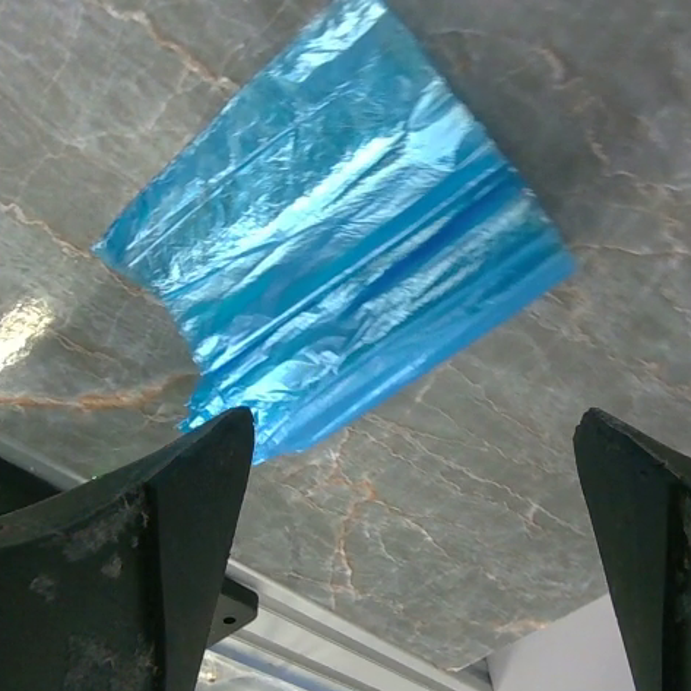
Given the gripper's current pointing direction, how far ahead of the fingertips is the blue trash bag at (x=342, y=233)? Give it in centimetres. About 5.4 cm.
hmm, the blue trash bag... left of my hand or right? Left.
